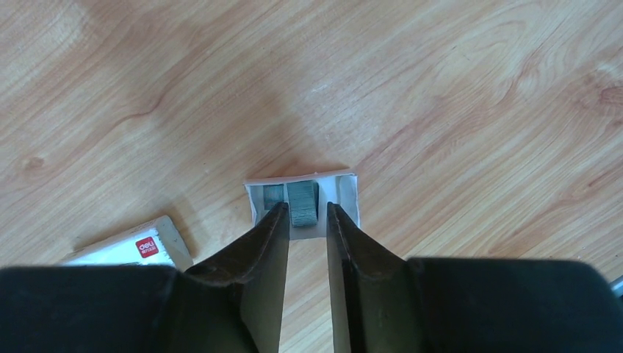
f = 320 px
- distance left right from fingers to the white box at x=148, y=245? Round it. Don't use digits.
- seven centimetres left
